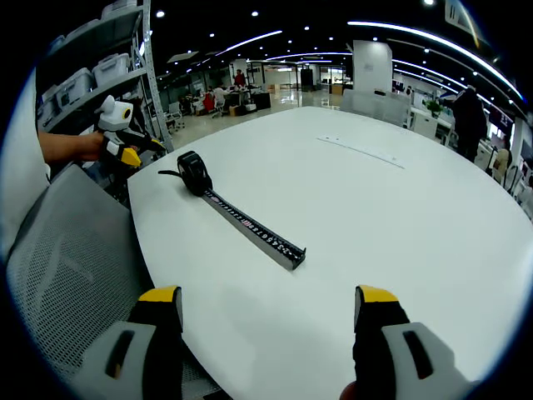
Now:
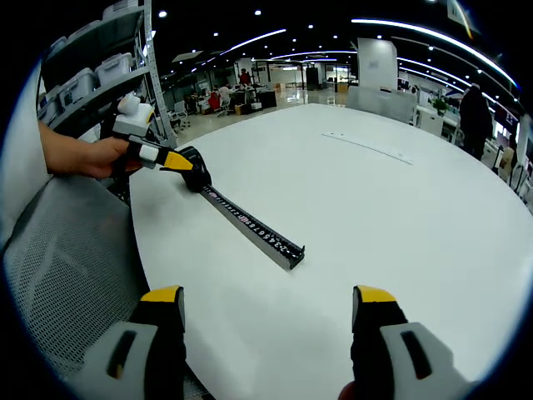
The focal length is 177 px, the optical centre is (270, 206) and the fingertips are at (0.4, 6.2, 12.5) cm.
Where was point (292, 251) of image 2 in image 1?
[294, 253]
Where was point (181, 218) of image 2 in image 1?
[182, 221]
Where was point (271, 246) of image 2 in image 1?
[274, 248]
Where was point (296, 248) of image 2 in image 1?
[298, 250]
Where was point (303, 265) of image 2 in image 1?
[304, 266]
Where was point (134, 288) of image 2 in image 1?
[137, 290]
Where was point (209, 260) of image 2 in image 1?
[214, 262]
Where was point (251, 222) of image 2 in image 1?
[254, 226]
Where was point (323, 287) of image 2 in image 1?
[323, 287]
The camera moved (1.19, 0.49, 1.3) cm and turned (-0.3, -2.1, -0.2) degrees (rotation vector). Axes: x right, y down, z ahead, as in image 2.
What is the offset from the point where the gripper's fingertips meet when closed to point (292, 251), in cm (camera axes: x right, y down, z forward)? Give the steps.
Match in image 1: (294, 253)
Lens distortion: small
With the camera's turn undone = (294, 253) rotated by (0.3, 2.1, 0.2) degrees = (300, 252)
Disparity in x = 300 − 292 = 8 px, too small to triangulate
Depth by eye ≈ 19.8 cm
Right of the camera ≈ 2.6 cm
Down from the camera ≈ 5.2 cm
From the fingertips = (right, down, depth) − fingertips = (2.6, 5.2, 19.8) − (0.4, 6.2, 12.5) = (2.2, -1.0, 7.3) cm
Between the fingers? no
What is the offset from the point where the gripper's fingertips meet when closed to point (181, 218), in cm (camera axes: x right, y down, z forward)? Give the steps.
Match in image 1: (182, 221)
Lens distortion: too large to triangulate
Depth by eye ≈ 28.6 cm
Right of the camera ≈ -15.9 cm
Down from the camera ≈ 2.2 cm
From the fingertips = (right, down, depth) − fingertips = (-15.9, 2.2, 28.6) − (0.4, 6.2, 12.5) = (-16.3, -4.0, 16.1) cm
Between the fingers? no
